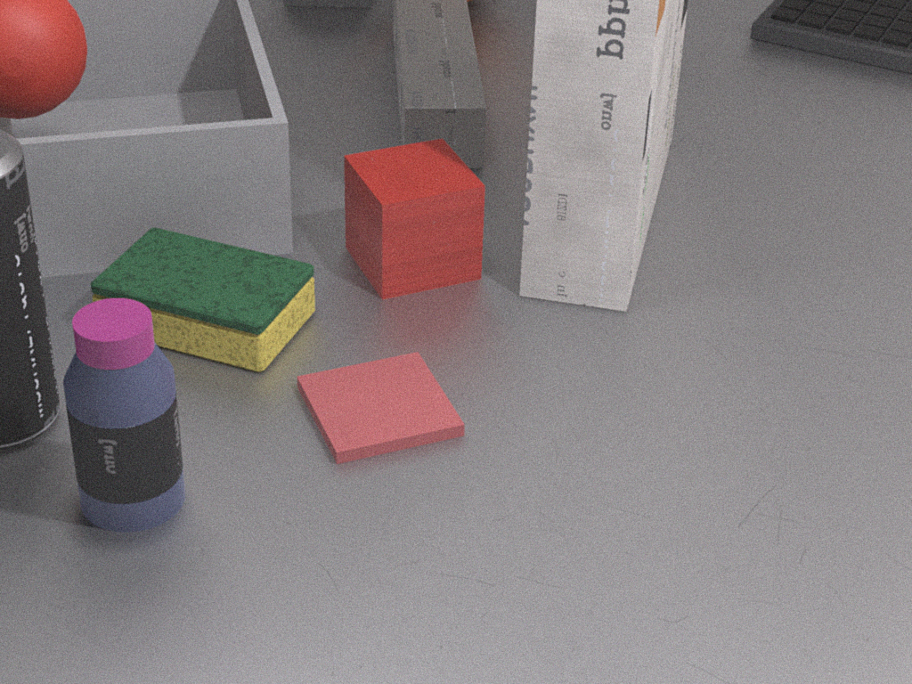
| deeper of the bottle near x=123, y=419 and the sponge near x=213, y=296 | sponge |
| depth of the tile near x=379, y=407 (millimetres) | 699 |
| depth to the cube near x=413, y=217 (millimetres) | 764 |
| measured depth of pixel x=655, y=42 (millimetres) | 704 |
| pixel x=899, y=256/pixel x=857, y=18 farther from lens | pixel x=857, y=18 |
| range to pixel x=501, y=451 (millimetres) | 686 |
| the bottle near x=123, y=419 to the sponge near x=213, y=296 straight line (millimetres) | 138 |
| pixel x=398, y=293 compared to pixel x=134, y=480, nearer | pixel x=134, y=480 |
